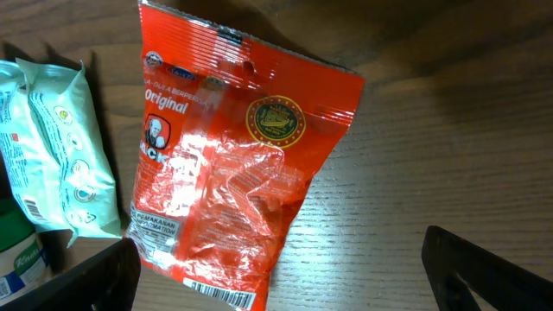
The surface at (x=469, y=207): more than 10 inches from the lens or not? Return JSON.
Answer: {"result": false}
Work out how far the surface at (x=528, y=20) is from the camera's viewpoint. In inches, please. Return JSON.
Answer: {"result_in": 4.7}
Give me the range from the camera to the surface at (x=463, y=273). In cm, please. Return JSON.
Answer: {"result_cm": 7.6}
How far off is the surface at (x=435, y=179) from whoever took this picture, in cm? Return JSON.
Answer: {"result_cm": 14.7}
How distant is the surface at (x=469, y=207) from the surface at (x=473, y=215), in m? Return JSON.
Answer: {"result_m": 0.005}
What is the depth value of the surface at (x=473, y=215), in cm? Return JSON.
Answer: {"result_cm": 14.8}
